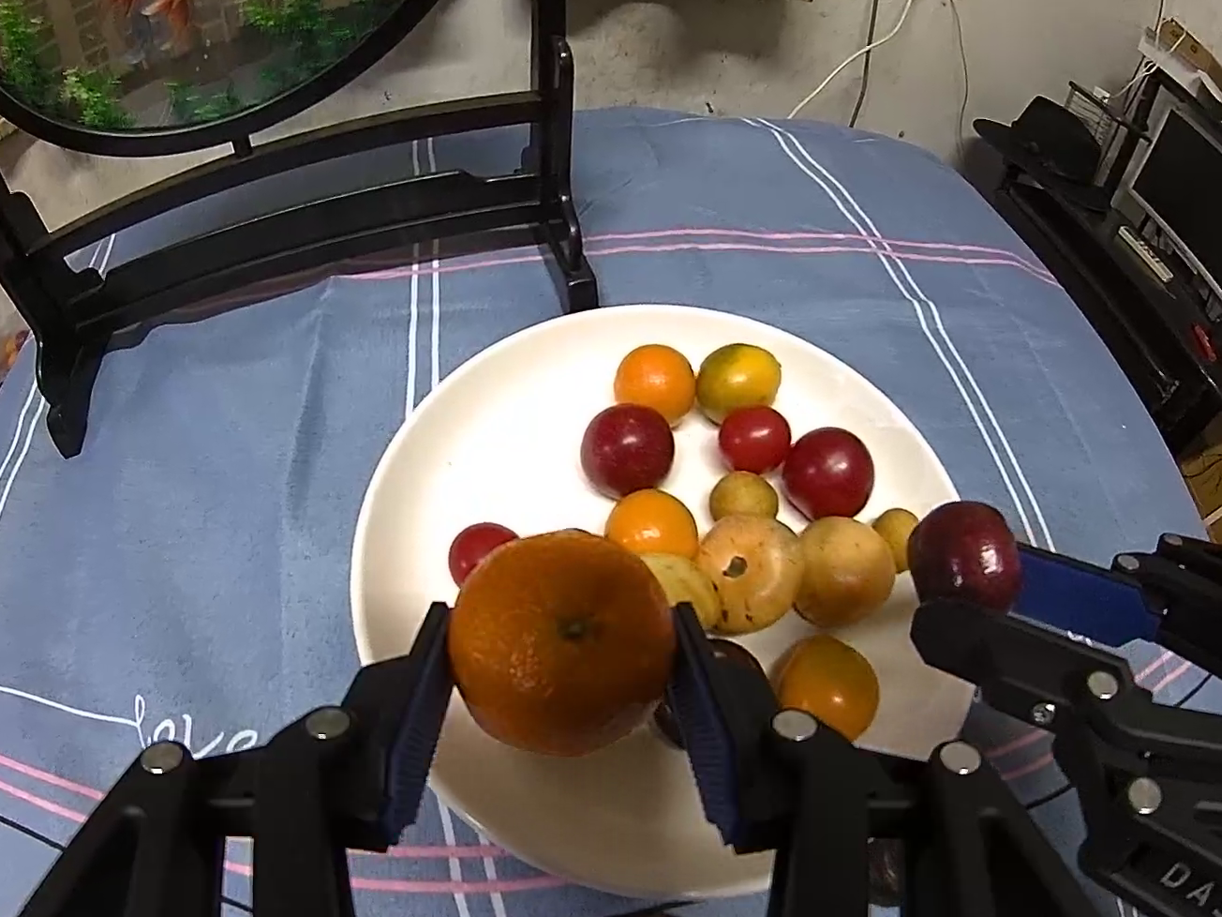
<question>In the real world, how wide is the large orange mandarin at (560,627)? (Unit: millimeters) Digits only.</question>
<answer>42</answer>
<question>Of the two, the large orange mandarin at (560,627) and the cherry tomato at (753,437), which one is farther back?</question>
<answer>cherry tomato</answer>
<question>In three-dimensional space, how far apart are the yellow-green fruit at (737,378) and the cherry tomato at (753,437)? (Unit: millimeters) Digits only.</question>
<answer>31</answer>
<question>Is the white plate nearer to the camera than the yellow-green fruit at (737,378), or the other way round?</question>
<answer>white plate</answer>
